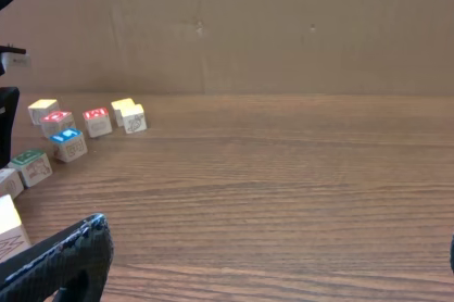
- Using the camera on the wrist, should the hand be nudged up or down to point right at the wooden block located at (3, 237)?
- Down
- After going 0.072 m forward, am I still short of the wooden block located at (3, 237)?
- Yes
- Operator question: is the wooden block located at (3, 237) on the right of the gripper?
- No
